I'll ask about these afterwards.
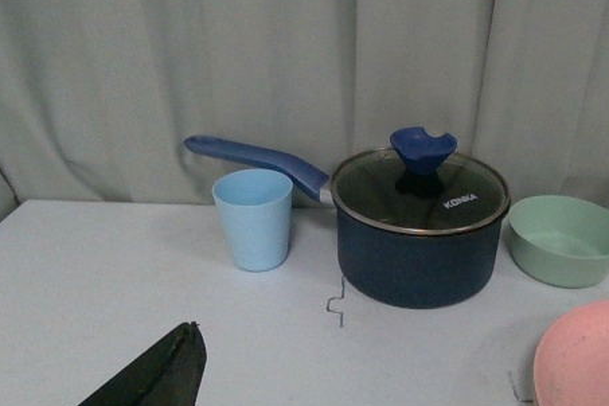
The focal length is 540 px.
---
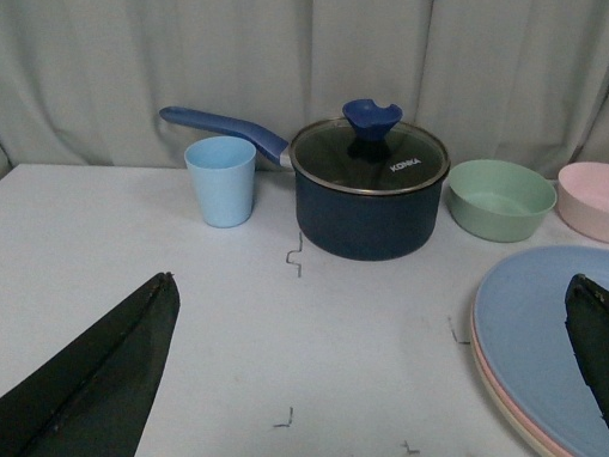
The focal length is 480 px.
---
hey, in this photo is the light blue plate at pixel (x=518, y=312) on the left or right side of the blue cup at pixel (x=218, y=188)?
right
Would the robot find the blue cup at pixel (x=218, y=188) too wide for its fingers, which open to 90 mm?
nope
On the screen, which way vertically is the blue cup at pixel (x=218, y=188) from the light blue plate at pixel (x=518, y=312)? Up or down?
up
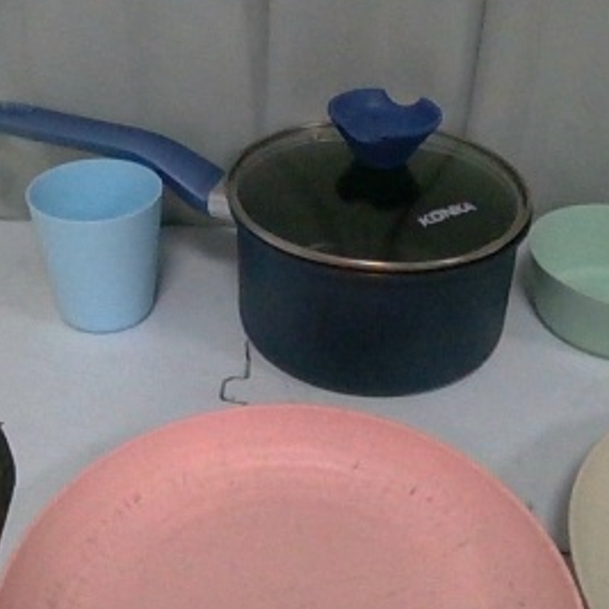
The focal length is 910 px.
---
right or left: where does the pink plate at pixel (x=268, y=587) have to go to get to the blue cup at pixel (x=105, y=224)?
left
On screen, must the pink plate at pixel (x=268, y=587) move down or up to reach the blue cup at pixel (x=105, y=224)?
up
